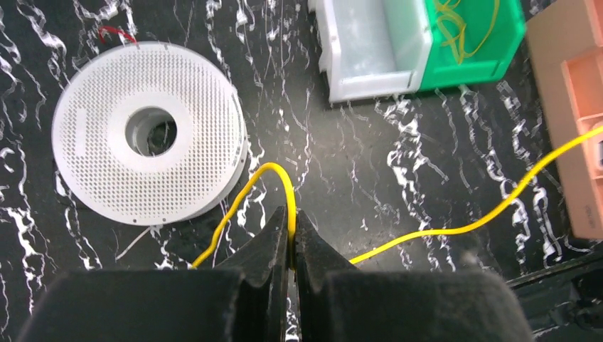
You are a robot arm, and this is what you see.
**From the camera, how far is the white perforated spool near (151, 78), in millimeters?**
332 mm

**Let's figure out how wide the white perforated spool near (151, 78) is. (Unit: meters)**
0.198 m

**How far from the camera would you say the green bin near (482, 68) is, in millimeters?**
397 mm

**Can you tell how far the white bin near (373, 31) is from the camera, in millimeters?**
432 mm

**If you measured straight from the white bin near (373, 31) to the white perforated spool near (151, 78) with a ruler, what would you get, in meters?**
0.301 m

